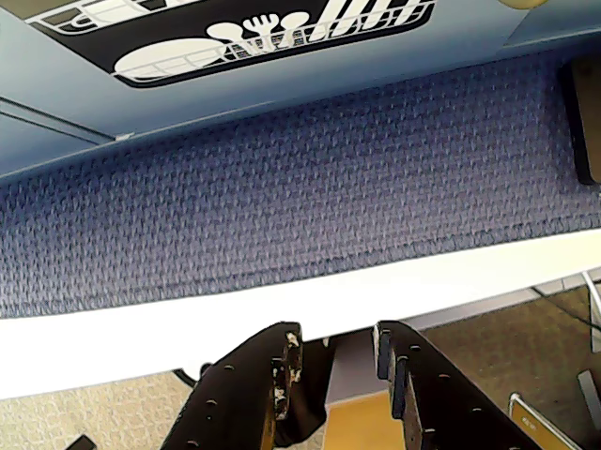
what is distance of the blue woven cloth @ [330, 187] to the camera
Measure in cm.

~29.1 centimetres

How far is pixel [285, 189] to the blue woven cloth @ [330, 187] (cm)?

~2.1 centimetres

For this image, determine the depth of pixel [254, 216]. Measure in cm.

~29.4 centimetres

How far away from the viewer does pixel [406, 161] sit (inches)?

~11.3 inches

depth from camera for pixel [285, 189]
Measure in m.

~0.292 metres

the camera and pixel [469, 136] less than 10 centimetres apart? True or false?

False

